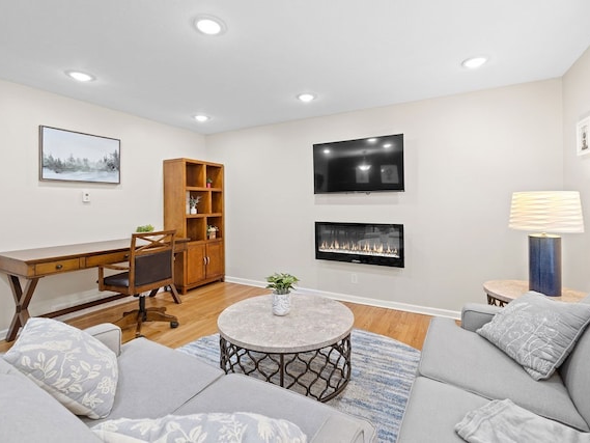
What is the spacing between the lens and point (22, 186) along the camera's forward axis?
2936 mm

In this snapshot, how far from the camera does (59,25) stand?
1952mm

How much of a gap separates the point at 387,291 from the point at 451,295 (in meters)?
0.68

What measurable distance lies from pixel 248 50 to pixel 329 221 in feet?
7.06

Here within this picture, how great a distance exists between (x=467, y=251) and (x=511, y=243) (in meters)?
0.39

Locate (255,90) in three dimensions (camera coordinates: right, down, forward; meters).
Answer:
(-0.39, -1.32, 2.98)

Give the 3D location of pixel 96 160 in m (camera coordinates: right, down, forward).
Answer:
(-2.26, -0.70, 3.46)

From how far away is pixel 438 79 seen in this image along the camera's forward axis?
2.63 metres

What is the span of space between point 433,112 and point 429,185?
2.53 ft

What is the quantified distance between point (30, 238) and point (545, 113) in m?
5.05

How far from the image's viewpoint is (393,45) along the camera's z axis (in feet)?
6.89

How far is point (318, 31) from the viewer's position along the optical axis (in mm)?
1971

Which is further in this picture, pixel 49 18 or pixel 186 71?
pixel 186 71

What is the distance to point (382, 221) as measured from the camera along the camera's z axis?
3.41 metres

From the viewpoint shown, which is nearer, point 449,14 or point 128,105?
point 449,14

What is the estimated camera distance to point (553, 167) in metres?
2.61

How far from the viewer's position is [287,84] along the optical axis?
2.82 metres

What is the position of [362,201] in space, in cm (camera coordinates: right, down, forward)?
(82, -24, 353)

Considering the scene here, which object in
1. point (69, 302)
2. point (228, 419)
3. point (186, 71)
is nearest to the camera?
point (228, 419)

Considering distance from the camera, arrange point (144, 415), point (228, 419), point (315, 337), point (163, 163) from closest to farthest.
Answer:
1. point (228, 419)
2. point (144, 415)
3. point (315, 337)
4. point (163, 163)

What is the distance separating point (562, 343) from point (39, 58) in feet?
12.5

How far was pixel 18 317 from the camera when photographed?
275 centimetres
